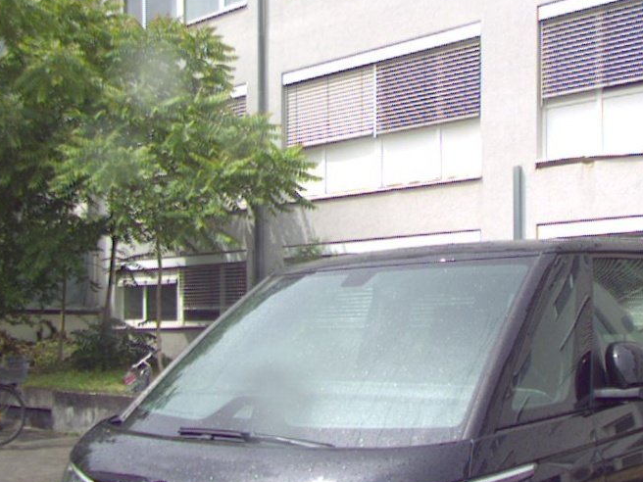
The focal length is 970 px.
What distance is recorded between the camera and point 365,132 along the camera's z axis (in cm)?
1676

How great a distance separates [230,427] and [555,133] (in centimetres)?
1200

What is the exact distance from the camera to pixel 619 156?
13.6 metres

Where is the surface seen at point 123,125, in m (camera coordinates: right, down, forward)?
(-2.95, -1.63, 14.55)

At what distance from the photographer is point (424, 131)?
16.0 m

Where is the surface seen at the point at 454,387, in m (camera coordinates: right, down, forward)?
(0.64, 0.69, 4.72)

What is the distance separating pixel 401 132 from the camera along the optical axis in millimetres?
16349

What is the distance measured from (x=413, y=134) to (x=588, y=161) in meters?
3.26

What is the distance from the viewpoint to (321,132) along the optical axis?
17.5 meters

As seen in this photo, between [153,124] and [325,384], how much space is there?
10.7 m

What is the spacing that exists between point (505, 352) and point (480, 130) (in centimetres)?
1255

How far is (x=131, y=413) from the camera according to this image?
378cm

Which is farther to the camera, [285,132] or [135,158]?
[285,132]

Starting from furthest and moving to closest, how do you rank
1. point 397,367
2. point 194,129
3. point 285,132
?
point 285,132 > point 194,129 > point 397,367

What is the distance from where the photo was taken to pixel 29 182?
1414 cm

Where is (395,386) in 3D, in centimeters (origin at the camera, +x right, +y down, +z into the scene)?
(38, 73, 505)

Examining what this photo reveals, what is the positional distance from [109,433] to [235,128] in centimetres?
1147

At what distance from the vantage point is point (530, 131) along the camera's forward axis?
47.7ft

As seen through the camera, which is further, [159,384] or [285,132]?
[285,132]

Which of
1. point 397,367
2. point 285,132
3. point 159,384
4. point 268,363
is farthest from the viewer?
point 285,132

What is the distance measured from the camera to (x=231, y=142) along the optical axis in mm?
14419

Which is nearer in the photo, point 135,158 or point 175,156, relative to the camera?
point 135,158

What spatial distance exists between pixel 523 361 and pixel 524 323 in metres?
0.36
